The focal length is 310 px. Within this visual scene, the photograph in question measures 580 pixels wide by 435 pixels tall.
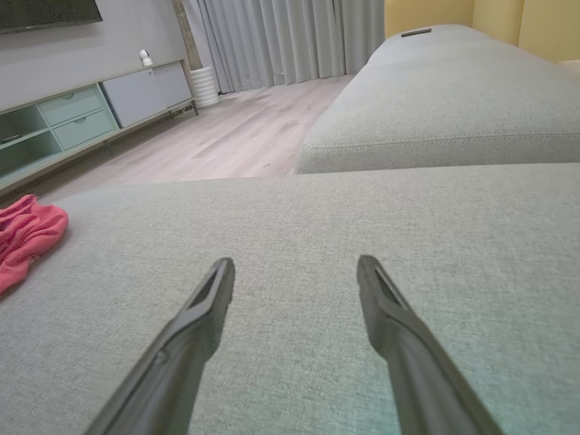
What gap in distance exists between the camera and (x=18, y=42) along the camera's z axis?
193.1 centimetres

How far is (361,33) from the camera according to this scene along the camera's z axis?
10.656ft

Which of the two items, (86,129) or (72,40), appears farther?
(72,40)

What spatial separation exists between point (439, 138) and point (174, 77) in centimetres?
280.8

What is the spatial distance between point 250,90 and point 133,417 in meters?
4.149

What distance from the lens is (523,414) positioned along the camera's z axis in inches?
3.97

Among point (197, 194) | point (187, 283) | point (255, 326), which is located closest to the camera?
point (255, 326)

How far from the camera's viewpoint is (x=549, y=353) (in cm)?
11.7

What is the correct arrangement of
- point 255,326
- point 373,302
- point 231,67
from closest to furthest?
point 373,302
point 255,326
point 231,67

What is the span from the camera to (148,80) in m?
2.474

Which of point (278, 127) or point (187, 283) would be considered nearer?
point (187, 283)

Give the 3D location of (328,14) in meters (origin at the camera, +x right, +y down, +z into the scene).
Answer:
(0.391, -2.063, 3.236)

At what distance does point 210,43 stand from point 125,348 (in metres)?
4.240

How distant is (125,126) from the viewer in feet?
7.468

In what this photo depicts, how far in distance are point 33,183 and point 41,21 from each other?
1.040 metres

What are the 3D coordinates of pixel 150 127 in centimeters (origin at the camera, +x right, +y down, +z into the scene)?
(-133.8, -86.4, 300.0)

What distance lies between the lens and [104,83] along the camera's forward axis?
6.957 ft

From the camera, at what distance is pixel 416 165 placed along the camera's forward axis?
493 mm

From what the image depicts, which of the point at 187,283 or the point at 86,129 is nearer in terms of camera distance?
the point at 187,283

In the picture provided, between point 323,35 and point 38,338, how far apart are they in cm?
377.5

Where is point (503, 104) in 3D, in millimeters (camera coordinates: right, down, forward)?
(341, -181, 492)

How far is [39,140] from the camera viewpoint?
181.0 cm
